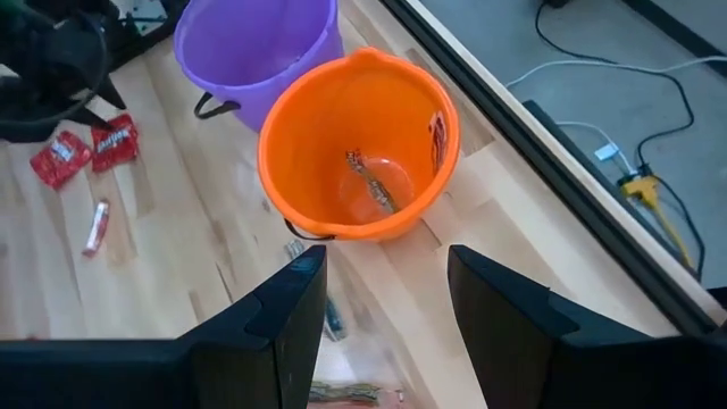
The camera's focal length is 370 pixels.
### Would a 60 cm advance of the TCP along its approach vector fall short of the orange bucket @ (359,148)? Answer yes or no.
No.

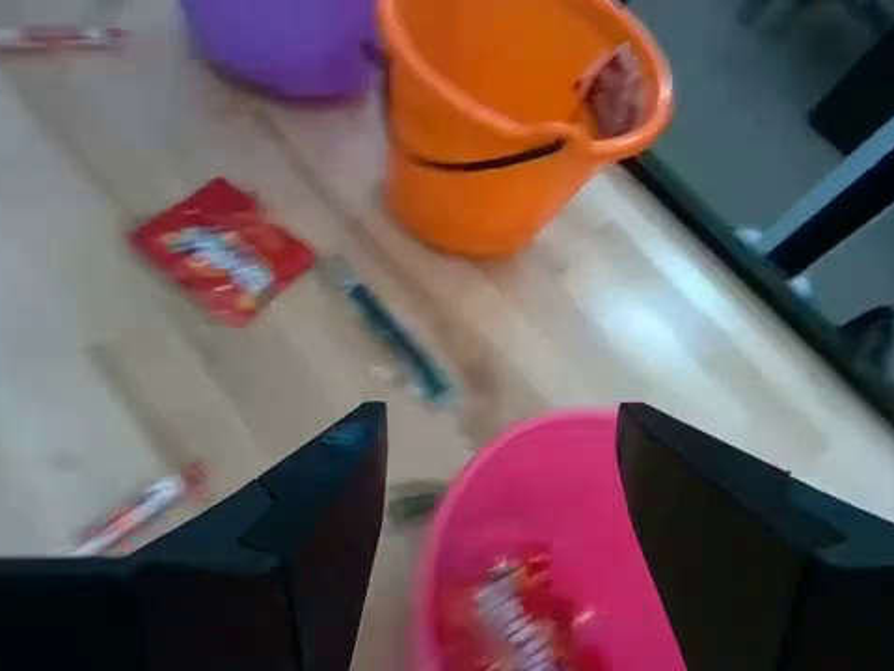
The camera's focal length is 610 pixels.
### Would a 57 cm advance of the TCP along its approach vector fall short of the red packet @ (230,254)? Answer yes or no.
No.

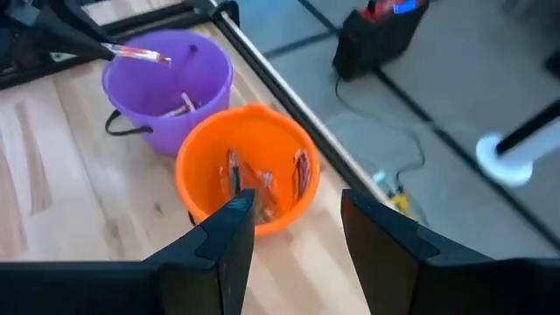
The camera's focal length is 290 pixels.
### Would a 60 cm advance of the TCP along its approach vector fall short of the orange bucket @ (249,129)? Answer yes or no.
No.

